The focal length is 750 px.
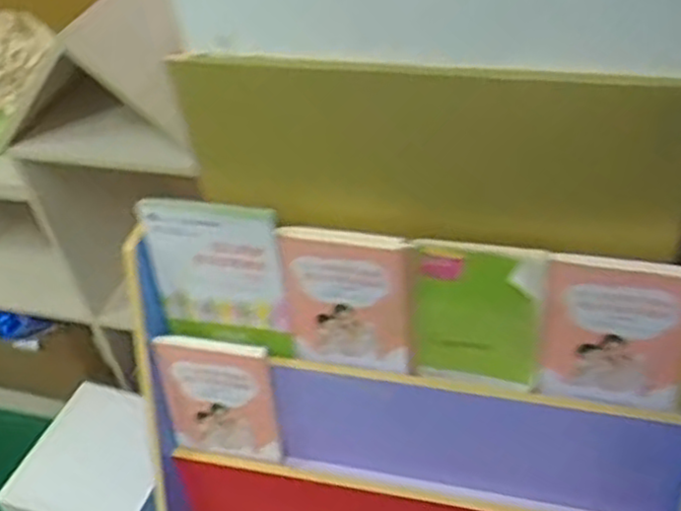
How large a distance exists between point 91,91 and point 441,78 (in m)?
0.636

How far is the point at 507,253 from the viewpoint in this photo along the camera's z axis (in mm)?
942

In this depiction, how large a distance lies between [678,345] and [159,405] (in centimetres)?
78.1

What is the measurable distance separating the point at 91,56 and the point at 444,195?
56.4 centimetres

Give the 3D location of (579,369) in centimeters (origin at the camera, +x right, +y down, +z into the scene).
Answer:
(33.1, 15.7, 102.1)

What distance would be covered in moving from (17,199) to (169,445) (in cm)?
56.9

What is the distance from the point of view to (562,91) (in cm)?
82.5

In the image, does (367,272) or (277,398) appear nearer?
(367,272)

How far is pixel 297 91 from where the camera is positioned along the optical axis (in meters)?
0.944

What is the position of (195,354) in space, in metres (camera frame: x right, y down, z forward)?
(-0.220, 0.150, 1.143)

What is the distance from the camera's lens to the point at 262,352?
1.130 meters

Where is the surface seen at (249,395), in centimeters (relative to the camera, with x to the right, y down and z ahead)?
(-14.1, 21.8, 117.2)

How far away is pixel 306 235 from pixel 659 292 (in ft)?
1.519

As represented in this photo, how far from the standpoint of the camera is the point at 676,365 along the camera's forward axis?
972 mm

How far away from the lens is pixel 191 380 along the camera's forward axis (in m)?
1.174

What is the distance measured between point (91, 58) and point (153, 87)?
10.0 centimetres

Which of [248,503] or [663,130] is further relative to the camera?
[248,503]

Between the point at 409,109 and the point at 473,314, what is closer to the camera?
the point at 409,109

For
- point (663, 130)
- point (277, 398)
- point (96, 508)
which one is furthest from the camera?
point (96, 508)

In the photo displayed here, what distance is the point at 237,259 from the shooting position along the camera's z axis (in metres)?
1.077

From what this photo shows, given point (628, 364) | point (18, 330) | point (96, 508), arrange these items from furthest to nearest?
point (18, 330)
point (96, 508)
point (628, 364)

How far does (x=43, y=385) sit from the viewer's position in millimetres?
1767

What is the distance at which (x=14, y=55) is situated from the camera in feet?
4.742
